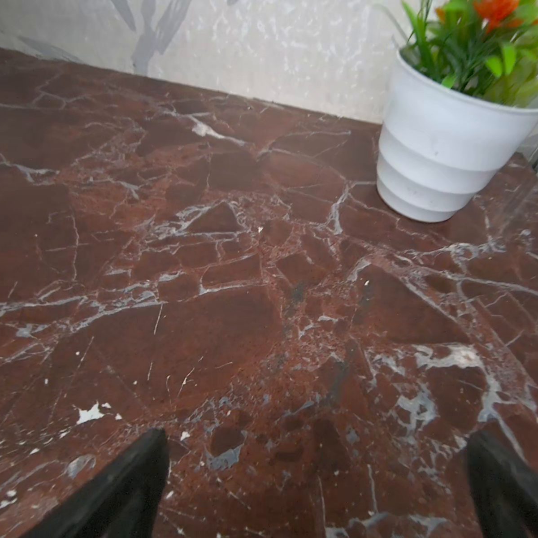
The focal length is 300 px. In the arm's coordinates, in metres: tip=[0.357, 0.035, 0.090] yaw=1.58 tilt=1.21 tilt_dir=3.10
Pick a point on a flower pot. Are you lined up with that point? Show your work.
Flower pot: at (447, 154)
Where the gripper would land if lowered vertically: (285, 490)
Gap right in the image ~ 0.111 m
Gap up in the image ~ 0.199 m
Image right, in the arm's axes = (cos(yaw), sin(yaw)) = (cos(1.58), sin(1.58)) = (-0.009, 1.000)
Image up, in the arm's axes = (-sin(yaw), cos(yaw)) = (-1.000, -0.009)
Move = gap right * image right + gap up * image up = 0.111 * (-0.009, 1.000) + 0.199 * (-1.000, -0.009) = (-0.200, 0.109) m
New position = tip + move = (0.357, 0.035) + (-0.200, 0.109) = (0.157, 0.144) m
Distance to move = sqrt((-0.200)**2 + 0.109**2) = 0.228 m
Lined up (within 0.02 m)? 0.228 >= 0.02, so no
